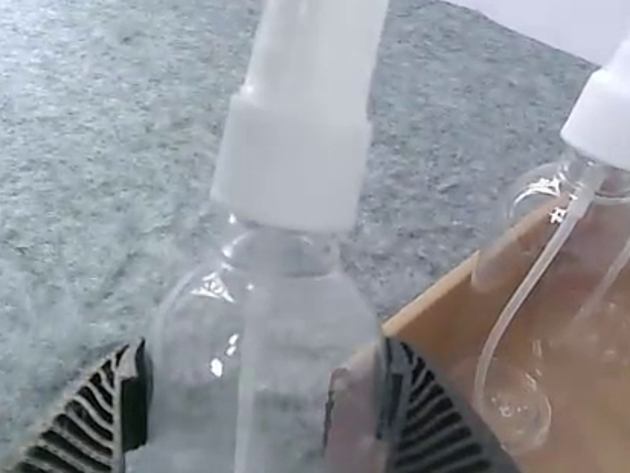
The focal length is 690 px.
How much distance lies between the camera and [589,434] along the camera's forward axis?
28.7 centimetres

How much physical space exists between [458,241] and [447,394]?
256 mm

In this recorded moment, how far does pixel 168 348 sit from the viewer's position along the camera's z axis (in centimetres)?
11.7

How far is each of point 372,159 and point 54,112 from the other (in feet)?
0.605

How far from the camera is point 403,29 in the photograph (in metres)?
0.528

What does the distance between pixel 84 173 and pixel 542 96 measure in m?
0.311

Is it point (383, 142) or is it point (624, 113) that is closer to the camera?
point (624, 113)

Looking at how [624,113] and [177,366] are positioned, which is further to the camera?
[624,113]

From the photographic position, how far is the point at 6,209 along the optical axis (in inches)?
12.80

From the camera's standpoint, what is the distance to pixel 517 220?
19.6 cm

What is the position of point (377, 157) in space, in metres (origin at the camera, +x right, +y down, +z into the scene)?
(0.037, -0.046, 0.403)

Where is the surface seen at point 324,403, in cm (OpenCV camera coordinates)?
(0.2, 2.9, 11.9)

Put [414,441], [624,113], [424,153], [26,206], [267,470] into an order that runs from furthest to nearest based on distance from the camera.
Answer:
1. [424,153]
2. [26,206]
3. [624,113]
4. [267,470]
5. [414,441]

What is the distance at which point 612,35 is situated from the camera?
19.00 inches

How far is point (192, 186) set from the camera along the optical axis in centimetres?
35.4

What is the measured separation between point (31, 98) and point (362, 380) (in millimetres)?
338

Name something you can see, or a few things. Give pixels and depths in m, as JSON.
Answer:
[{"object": "capped bottle", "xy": [257, 266], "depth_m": 0.110}]

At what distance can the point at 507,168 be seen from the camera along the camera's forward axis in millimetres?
414
